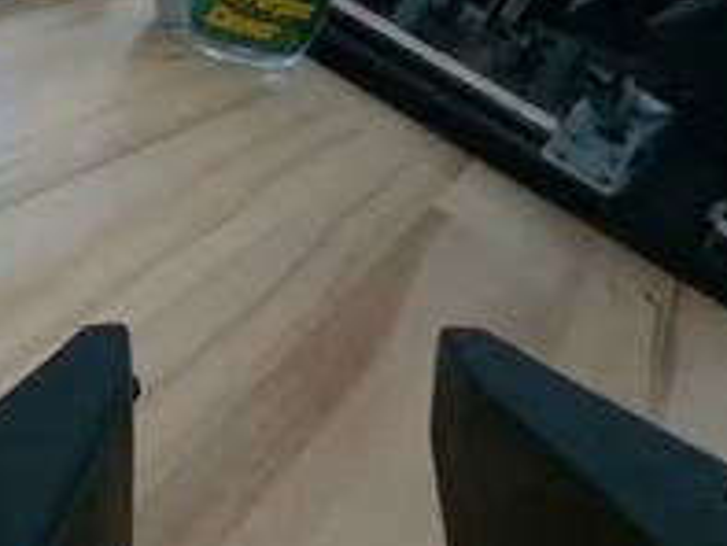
(1) Point column 356, row 119 closer than point column 127, row 134? Return a boolean.
Solution: false
(2) Report the depth value at point column 5, row 42. (Unit: inches) Leave out the unit.
Solution: 22.8
(3) Distance of point column 300, row 403 from the lens (inches)? Leave out the unit.
Solution: 17.4
(4) Looking at this photo, what's the depth of point column 603, row 9 (inches)? Leave out the unit.
Solution: 23.4
(5) How far does the camera sit from point column 212, row 249 (inches)? Leave out the unit.
Solution: 19.9
